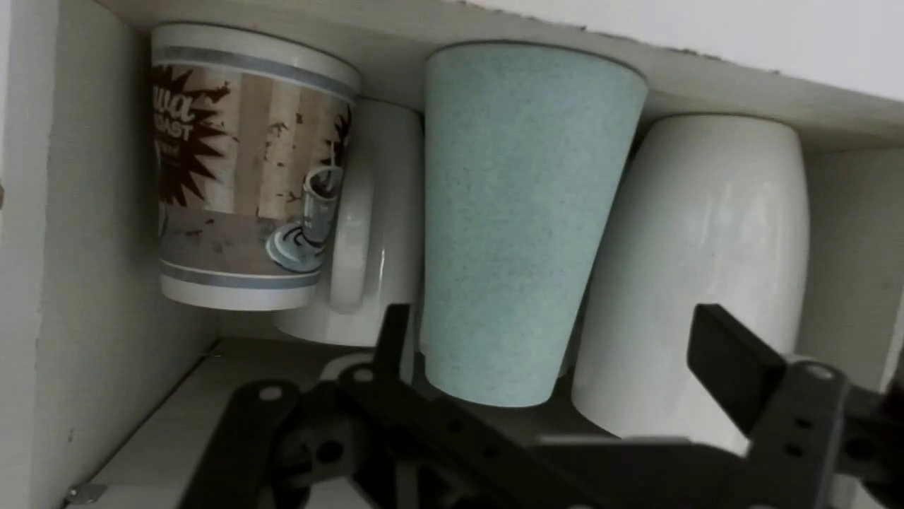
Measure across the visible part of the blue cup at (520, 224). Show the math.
Real size ≈ 7.1 cm
Edge pixels: (426, 195), (596, 248)
Apparent size = √((596 − 426)² + (248 − 195)²) = 178 px
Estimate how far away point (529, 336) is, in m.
0.200
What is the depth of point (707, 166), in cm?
22.4
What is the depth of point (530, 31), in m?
0.160
